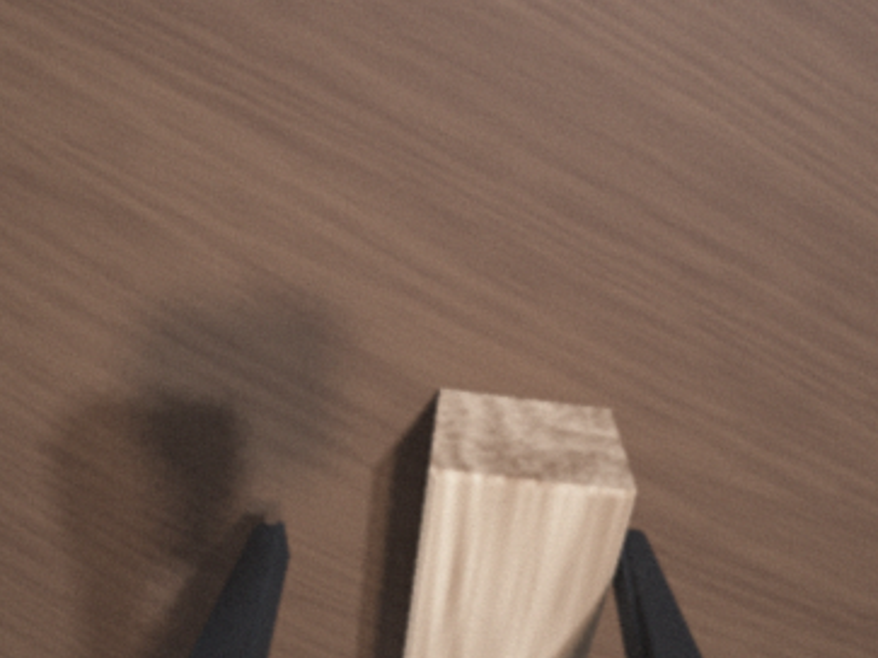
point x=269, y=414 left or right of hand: left
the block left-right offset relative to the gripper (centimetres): 1.0 to the right
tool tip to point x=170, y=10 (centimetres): 10.0
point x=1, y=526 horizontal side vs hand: left
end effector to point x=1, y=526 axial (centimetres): 2.0
